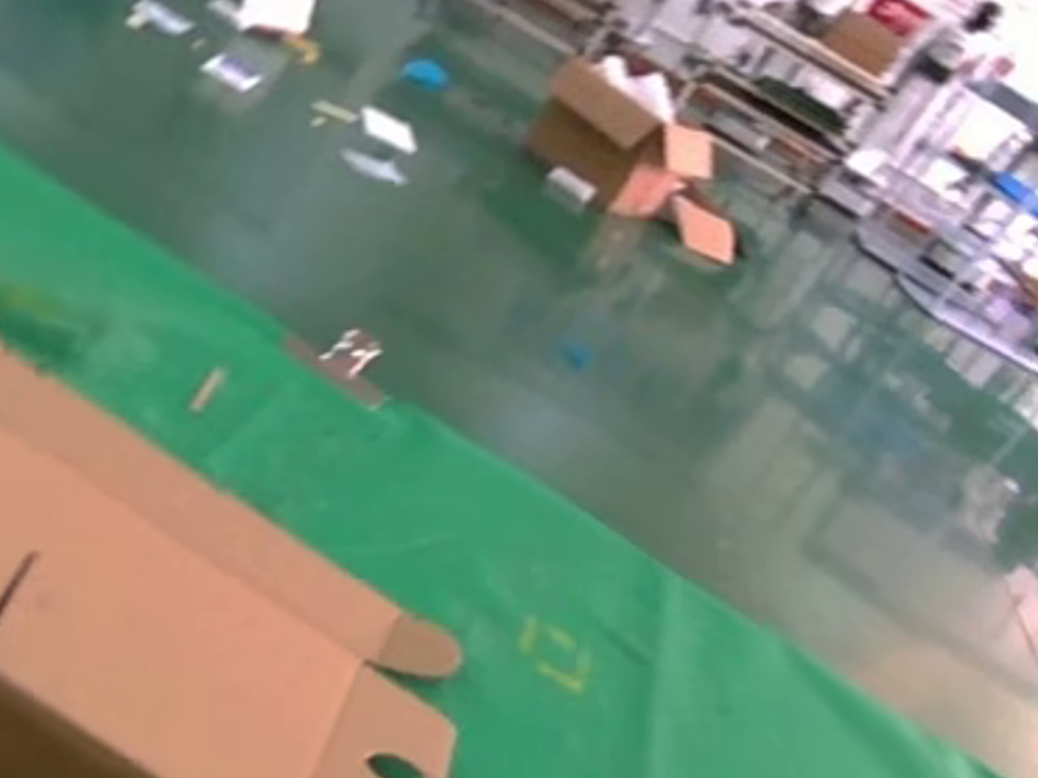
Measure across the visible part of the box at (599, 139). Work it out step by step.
True size ≈ 62.5 cm
Endpoints: (546, 108), (681, 187)
Apparent size = √((681 − 546)² + (187 − 108)²) = 156 px
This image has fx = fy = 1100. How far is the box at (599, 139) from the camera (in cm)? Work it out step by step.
Distance = focal length × true size / apparent size = 1100 × 62.5 / 156 = 440.7 cm
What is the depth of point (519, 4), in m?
6.68
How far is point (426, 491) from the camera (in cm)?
64.7
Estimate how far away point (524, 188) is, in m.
4.51
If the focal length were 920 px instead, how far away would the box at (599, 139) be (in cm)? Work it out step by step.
Distance = focal length × true size / apparent size = 920 × 62.5 / 156 = 368.6 cm
